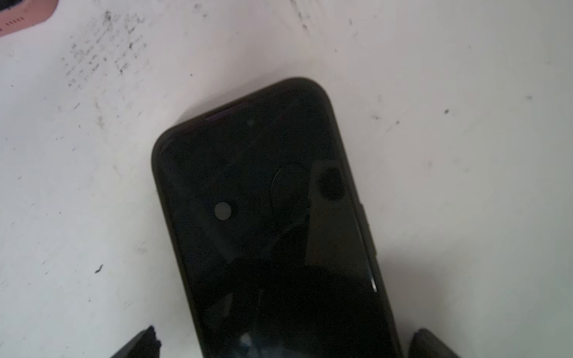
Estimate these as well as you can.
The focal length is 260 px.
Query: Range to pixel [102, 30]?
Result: 0.123 metres.
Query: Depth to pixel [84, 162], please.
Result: 0.122 metres.
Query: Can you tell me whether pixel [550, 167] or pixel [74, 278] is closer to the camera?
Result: Pixel [550, 167].
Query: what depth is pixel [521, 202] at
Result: 0.091 metres.
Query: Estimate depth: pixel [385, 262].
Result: 0.098 metres.
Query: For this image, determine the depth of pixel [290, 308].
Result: 0.095 metres.
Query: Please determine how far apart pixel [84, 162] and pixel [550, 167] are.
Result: 0.190 metres.
